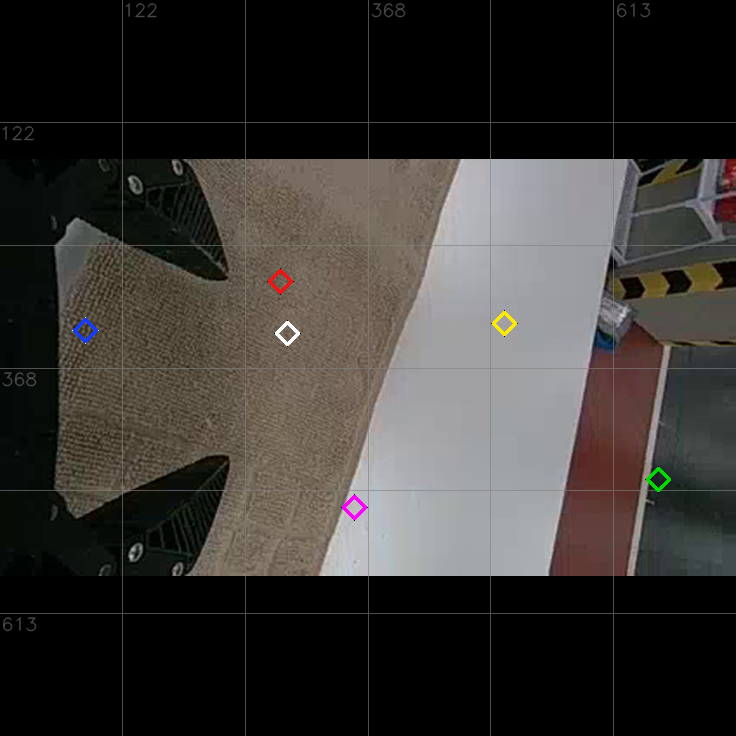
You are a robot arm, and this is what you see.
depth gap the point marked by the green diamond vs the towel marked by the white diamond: 229.5 cm
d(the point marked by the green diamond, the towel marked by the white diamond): 312.3 cm
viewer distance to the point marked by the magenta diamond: 24.6 cm
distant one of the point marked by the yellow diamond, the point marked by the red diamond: the point marked by the yellow diamond
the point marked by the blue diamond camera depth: 16.3 cm
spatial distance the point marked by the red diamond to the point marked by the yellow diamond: 20.0 cm
